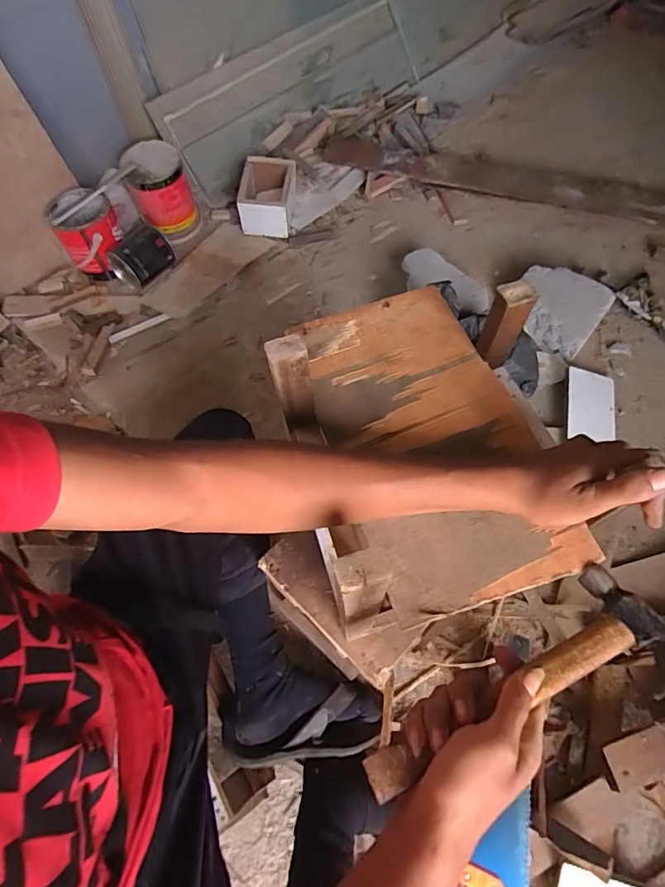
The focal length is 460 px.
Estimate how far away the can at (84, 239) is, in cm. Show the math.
Endpoints: (67, 189), (111, 277)
True size ~ 24.4 cm
Apparent size = sqrt((111 - 67)**2 + (277 - 189)**2) = 98 px
Distance = focal length * true size / apparent size = 460 * 24.4 / 98 = 114.5 cm
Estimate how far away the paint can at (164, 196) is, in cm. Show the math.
Endpoints: (140, 140), (179, 240)
True size ~ 27.6 cm
Apparent size = sqrt((179 - 140)**2 + (240 - 140)**2) = 107 px
Distance = focal length * true size / apparent size = 460 * 27.6 / 107 = 118.7 cm
